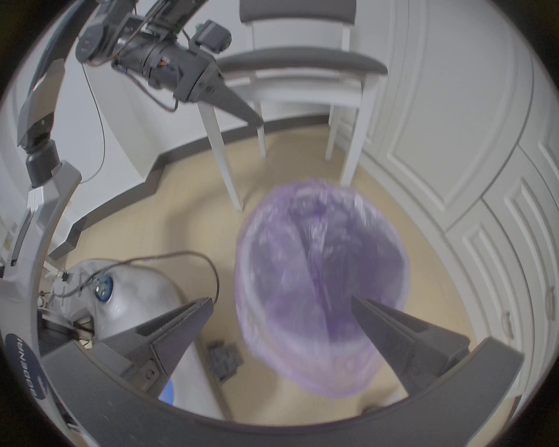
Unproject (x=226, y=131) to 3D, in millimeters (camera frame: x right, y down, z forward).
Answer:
(-328, -569, 812)

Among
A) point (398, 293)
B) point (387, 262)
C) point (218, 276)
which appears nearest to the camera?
point (398, 293)

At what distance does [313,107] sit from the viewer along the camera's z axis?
84.5 cm

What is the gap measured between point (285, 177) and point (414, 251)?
0.579 meters

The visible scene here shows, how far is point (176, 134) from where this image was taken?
703 millimetres

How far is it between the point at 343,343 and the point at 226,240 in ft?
1.428

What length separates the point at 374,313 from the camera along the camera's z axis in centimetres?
6.3

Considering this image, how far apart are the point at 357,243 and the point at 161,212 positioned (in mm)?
760

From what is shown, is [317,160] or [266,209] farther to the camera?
[317,160]

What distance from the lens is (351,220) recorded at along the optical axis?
0.238 metres

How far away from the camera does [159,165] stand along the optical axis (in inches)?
28.63

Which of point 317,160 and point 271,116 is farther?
point 271,116

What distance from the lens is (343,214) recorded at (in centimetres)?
24.8

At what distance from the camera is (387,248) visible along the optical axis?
0.186m

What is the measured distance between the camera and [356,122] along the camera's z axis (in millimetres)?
246

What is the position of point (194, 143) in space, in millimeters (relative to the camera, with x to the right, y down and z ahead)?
(-529, -499, 791)

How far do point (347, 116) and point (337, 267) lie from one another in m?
0.742

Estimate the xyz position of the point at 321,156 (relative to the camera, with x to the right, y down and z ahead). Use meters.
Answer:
(0.220, -0.353, 0.726)

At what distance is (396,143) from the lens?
0.431 meters

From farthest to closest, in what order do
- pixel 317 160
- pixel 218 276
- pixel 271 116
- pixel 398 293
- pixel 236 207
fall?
pixel 271 116 > pixel 317 160 > pixel 236 207 > pixel 218 276 > pixel 398 293

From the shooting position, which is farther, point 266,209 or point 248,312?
point 266,209

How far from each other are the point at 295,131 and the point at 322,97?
79.4cm

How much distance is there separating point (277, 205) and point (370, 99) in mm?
261
